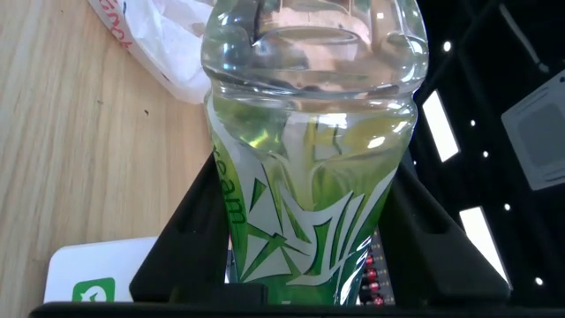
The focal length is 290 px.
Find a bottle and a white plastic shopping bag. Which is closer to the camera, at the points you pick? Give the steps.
Bottle: pixel (319, 132), depth ≈ 7.4 cm
White plastic shopping bag: pixel (161, 43), depth ≈ 23.2 cm
Comparison: 7.4 < 23.2
Answer: bottle
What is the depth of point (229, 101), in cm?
7.8
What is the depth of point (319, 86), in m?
0.074
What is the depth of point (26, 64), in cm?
14.8
